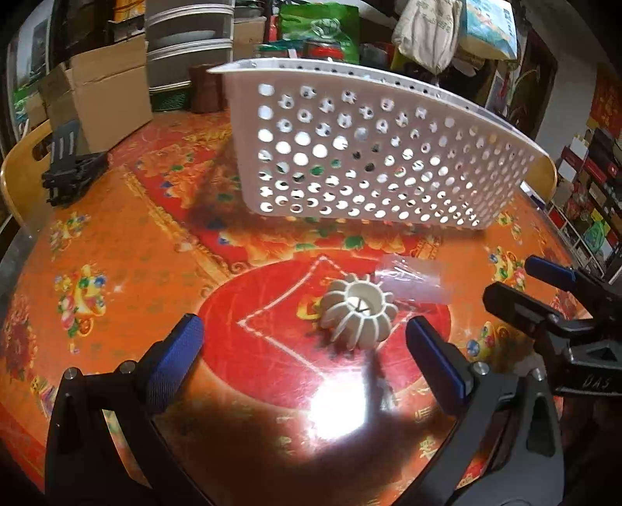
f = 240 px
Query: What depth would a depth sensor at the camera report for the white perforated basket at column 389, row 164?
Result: 0.171 metres, roughly.
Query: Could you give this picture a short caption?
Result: Black grippers over a bright patterned tabletop
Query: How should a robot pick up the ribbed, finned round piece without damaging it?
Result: Grip it gently around the sides
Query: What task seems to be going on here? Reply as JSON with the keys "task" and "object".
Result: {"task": "reaching toward an item on the table, likely to pick it up", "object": "pale finned round part"}
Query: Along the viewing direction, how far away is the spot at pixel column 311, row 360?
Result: Somewhere near 0.149 metres.
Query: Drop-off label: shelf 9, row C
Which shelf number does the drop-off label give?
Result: Shelf 9
